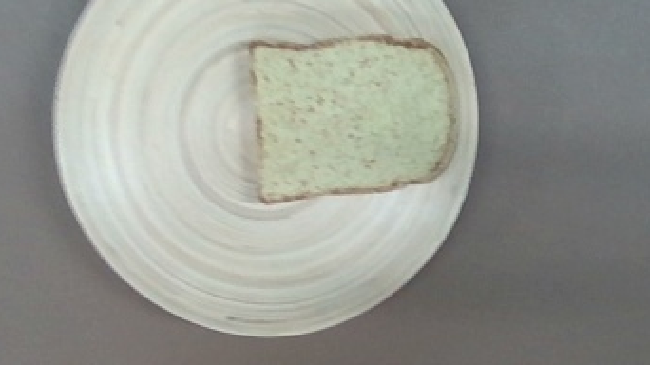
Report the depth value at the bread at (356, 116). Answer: The camera sees the bread at (356, 116) at a depth of 52.6 cm.
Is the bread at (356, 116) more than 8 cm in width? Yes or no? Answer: yes
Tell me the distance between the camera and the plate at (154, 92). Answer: Along the camera's viewing axis, the plate at (154, 92) is 53.6 cm out.
